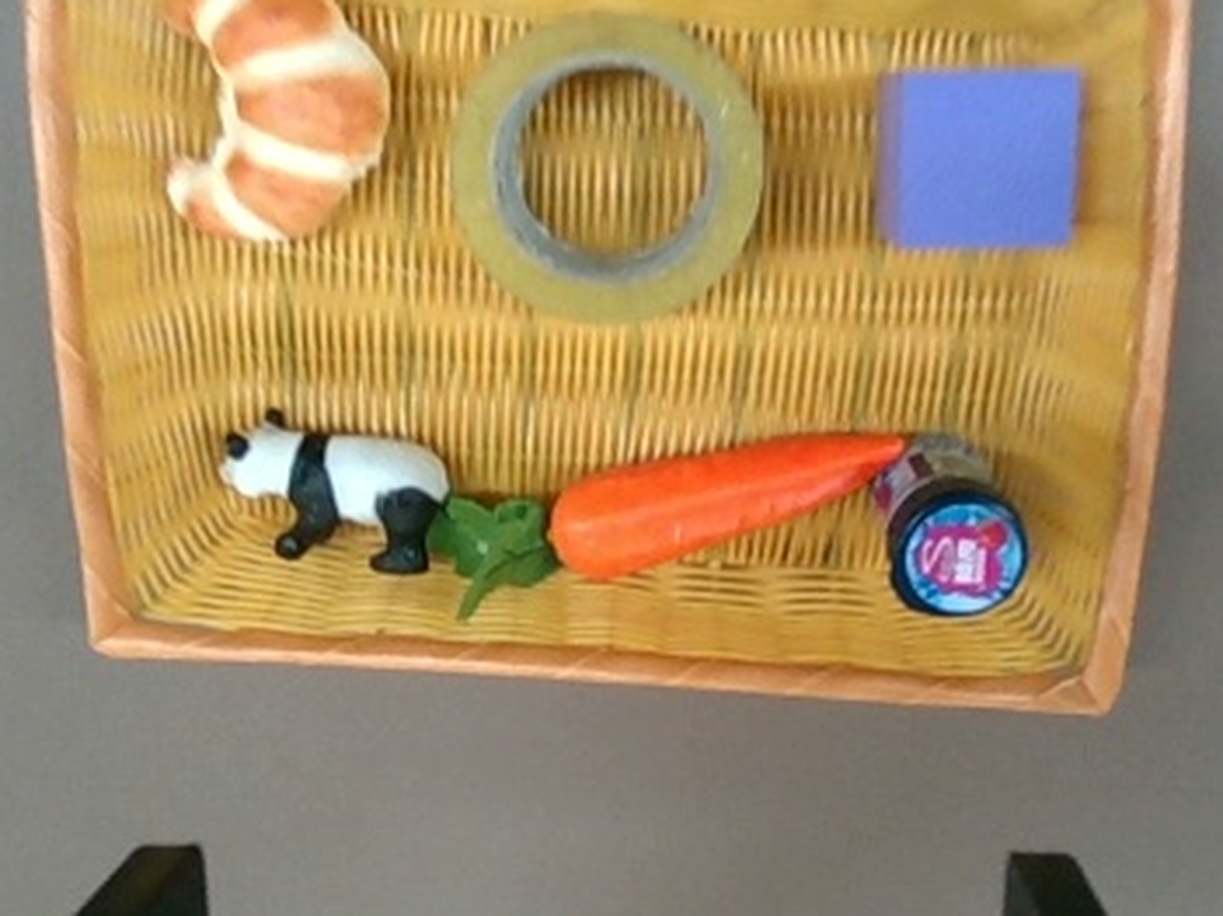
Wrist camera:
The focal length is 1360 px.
How far is the basket seen at (x=374, y=329) away from the tape seen at (x=576, y=283) (centimetres)? 10.1 cm
i need the depth for the tape seen at (x=576, y=283)
I need it in centimetres. 49.1 cm
Would you mind estimating how wide the tape seen at (x=576, y=283) is (centimetres)? 10.9 cm
